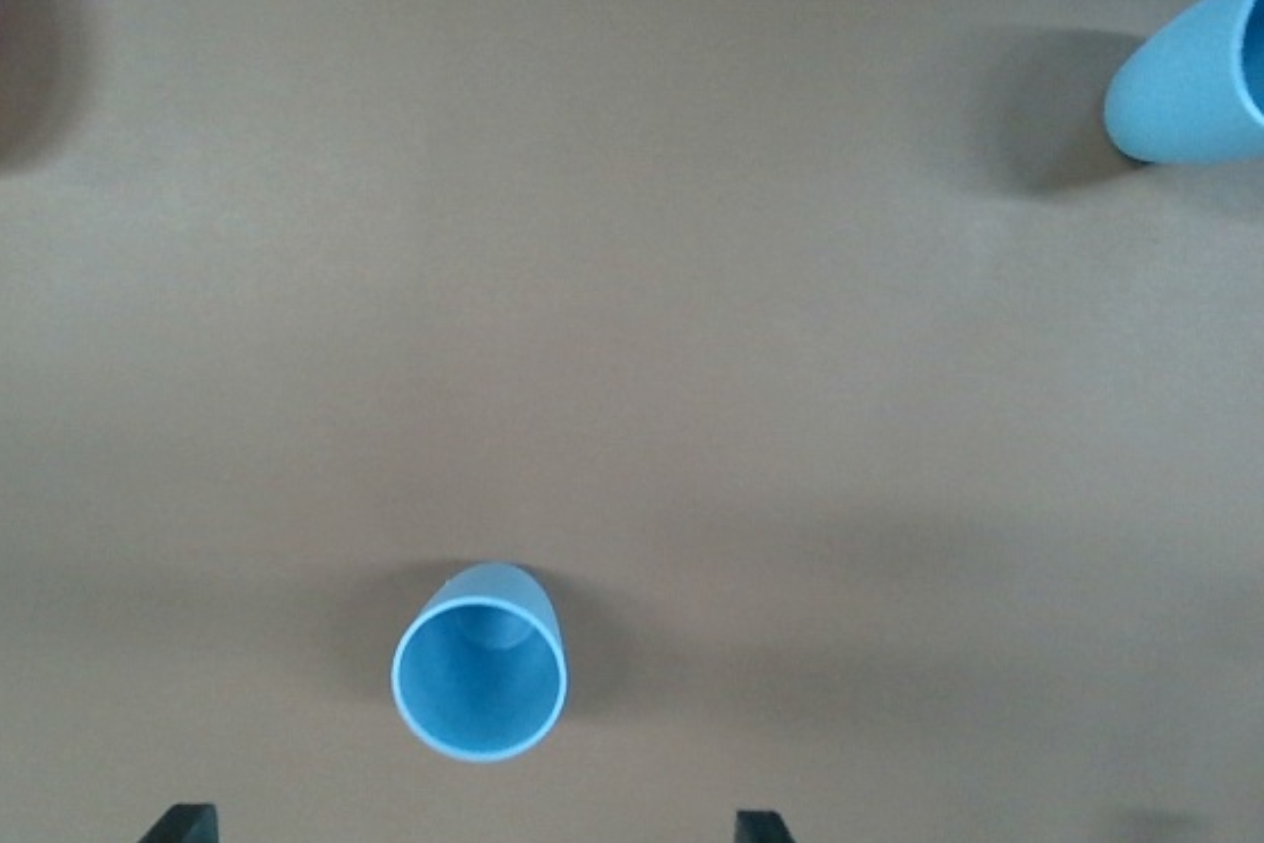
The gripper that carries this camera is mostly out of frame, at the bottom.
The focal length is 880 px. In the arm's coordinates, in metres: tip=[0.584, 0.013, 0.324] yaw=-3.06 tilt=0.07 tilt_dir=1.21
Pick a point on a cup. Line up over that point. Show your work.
Cup: at (478, 673)
Spot straight below the gripper: (535, 513)
Gap right in the picture ~ -0.032 m
Gap up in the picture ~ -0.083 m
Picture right, in the arm's axes = (cos(yaw), sin(yaw)) = (cos(-3.06), sin(-3.06)) = (-0.997, -0.082)
Picture up, in the arm's axes = (-sin(yaw), cos(yaw)) = (0.082, -0.997)
Move = gap right * picture right + gap up * picture up = -0.032 * (-0.997, -0.082) + (-0.083) * (0.082, -0.997) = (0.025, 0.085) m
Goal = tip + move = (0.584, 0.013) + (0.025, 0.085) = (0.609, 0.098) m
Distance to move = sqrt(0.025**2 + 0.085**2) = 0.089 m
Already lined up (within 0.02 m)? 0.089 >= 0.02, so no
